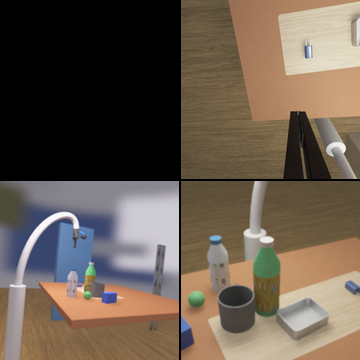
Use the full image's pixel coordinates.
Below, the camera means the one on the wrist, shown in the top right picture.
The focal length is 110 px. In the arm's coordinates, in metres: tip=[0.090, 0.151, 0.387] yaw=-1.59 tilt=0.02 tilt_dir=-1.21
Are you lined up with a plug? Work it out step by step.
Plug: at (308, 51)
Where the gripper would land: (289, 64)
Error right in the picture ≈ 0.061 m
Error up in the picture ≈ 0.048 m
Picture right, in the arm's axes = (cos(yaw), sin(yaw)) = (cos(-1.59), sin(-1.59)) = (-0.019, -1.000)
Picture up, in the arm's axes = (-sin(yaw), cos(yaw)) = (1.000, -0.019)
Move = error right × picture right + error up × picture up = 0.061 × (-0.019, -1.000) + 0.048 × (1.000, -0.019) = (0.047, -0.062) m
New position = tip + move = (0.090, 0.151) + (0.047, -0.062) = (0.137, 0.089) m
Distance to move = √(0.047² + (-0.062)²) = 0.078 m
Lined up (within 0.02 m)? 0.078 ≥ 0.02, so no
